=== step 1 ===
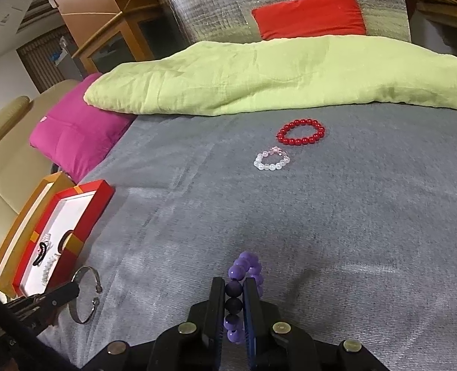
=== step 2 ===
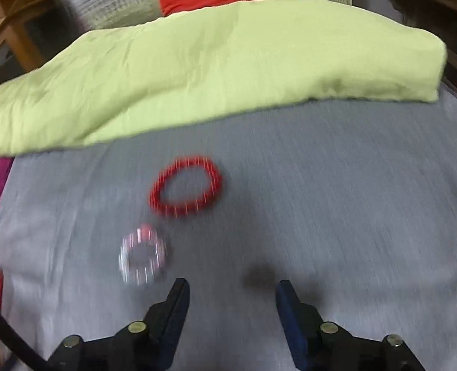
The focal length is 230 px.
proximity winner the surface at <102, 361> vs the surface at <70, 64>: the surface at <102, 361>
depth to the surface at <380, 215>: 15 centimeters
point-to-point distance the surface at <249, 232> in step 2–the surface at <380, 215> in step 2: 10 centimeters
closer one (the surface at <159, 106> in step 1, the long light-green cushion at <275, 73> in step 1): the long light-green cushion at <275, 73> in step 1
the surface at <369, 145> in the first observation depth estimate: 25 centimeters
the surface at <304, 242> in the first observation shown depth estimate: 19 centimeters
